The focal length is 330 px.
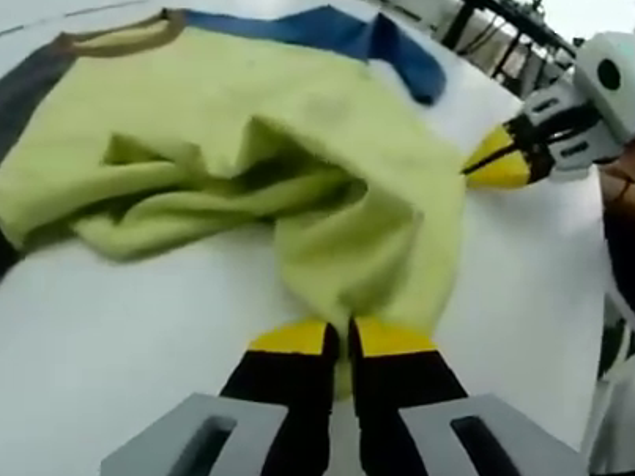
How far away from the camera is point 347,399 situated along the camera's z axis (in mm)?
125

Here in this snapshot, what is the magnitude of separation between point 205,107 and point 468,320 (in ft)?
0.662

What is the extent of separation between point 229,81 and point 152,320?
0.179 metres

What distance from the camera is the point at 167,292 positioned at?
12.8 centimetres

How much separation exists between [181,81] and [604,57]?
0.299 metres

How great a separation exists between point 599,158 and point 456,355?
18.0cm

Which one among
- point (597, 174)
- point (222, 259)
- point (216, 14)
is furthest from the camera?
point (597, 174)

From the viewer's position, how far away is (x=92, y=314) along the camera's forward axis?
4.35 inches

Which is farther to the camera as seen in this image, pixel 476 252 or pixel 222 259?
pixel 476 252

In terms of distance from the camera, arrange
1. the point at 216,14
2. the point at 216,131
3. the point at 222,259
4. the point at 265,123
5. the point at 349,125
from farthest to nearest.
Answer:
the point at 216,14 → the point at 349,125 → the point at 216,131 → the point at 222,259 → the point at 265,123

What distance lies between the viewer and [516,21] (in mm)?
489

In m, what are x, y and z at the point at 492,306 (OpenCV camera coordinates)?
(0.101, 0.044, 0.176)

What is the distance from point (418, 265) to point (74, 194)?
167 millimetres

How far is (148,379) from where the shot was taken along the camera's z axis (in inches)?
4.18

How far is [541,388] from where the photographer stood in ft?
0.484

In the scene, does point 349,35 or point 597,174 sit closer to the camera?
point 349,35

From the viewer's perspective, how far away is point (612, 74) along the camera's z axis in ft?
0.448

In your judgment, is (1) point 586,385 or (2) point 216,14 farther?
(2) point 216,14

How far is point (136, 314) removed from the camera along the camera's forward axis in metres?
0.118

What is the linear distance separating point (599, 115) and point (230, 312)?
28.0 centimetres

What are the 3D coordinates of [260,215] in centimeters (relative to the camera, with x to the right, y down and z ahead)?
(-2.7, -1.0, 15.7)

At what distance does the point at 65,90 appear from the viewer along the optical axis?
0.542 feet

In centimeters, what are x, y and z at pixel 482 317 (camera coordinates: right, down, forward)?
(9.1, 4.8, 16.9)
